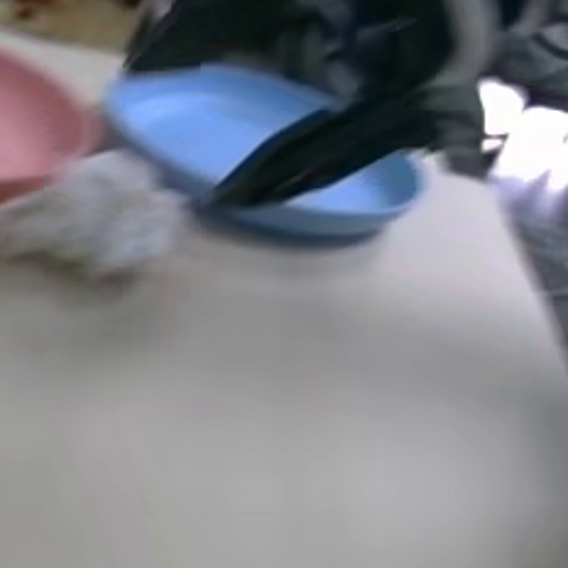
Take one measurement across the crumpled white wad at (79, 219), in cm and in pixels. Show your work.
True size ≈ 5.3 cm
Edge pixels: (55, 176), (114, 280)
Apparent size = √((114 − 55)² + (280 − 176)²) = 120 px
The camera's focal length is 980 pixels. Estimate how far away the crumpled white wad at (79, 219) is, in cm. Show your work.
Depth = focal length × true size ÷ apparent size = 980 × 5.3 ÷ 120 = 43.3 cm
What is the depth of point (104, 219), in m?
0.42
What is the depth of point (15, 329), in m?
0.38
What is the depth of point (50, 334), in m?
0.38
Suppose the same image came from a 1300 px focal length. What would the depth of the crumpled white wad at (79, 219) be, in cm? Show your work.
Depth = focal length × true size ÷ apparent size = 1300 × 5.3 ÷ 120 = 57.4 cm
